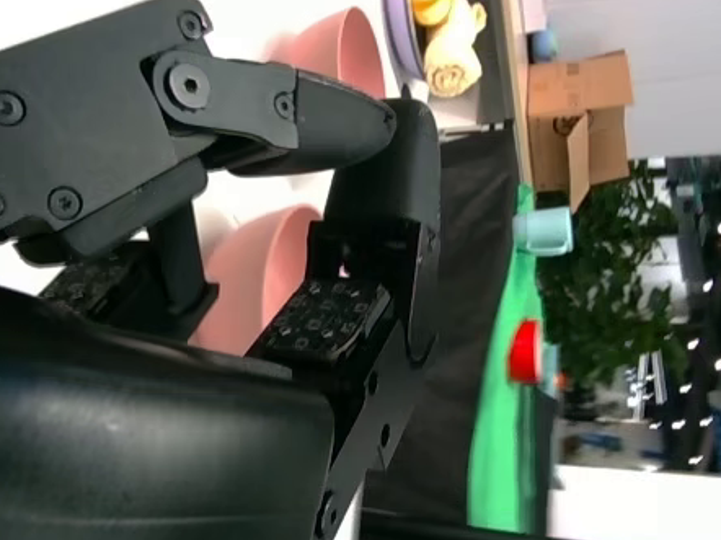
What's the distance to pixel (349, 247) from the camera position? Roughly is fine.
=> About 0.14 m
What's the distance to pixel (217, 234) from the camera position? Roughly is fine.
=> About 0.38 m
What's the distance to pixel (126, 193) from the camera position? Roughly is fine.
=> About 0.08 m
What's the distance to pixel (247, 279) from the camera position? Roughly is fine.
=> About 0.32 m
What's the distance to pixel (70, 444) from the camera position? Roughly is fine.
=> About 0.06 m
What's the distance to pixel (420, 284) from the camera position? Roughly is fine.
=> About 0.13 m
